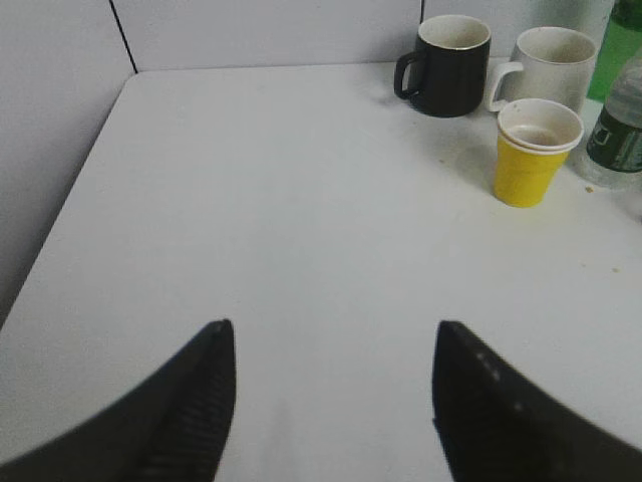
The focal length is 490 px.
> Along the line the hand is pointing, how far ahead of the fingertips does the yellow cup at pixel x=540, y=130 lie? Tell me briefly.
The yellow cup at pixel x=540, y=130: 14.4 inches.
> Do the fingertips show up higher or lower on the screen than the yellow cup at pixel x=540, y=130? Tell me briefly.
In the camera image, the fingertips appear lower than the yellow cup at pixel x=540, y=130.
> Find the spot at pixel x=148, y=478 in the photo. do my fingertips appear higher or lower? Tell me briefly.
The fingertips are higher in the photo.
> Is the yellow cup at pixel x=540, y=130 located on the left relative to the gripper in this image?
No
